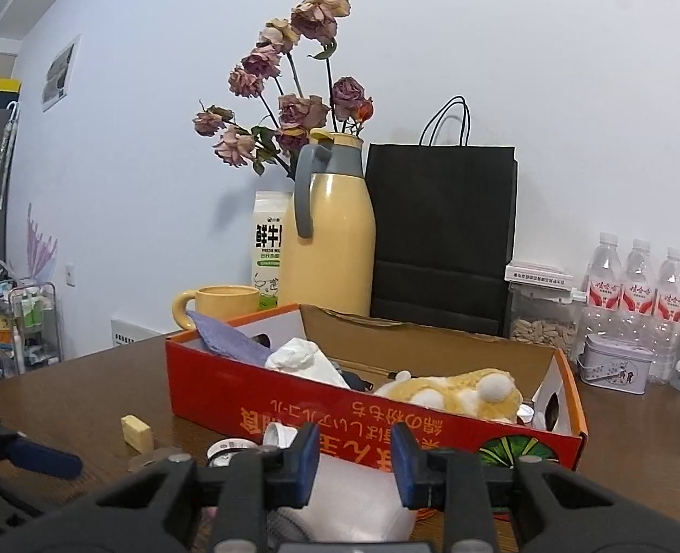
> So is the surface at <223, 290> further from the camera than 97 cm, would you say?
Nope
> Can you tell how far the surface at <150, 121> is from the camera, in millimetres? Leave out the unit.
1109
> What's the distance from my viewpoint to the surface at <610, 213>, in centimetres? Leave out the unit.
57.3
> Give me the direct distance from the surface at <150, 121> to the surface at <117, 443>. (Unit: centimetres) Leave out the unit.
113.0
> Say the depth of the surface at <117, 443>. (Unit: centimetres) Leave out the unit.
26.8
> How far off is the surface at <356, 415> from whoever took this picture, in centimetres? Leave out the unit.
24.5
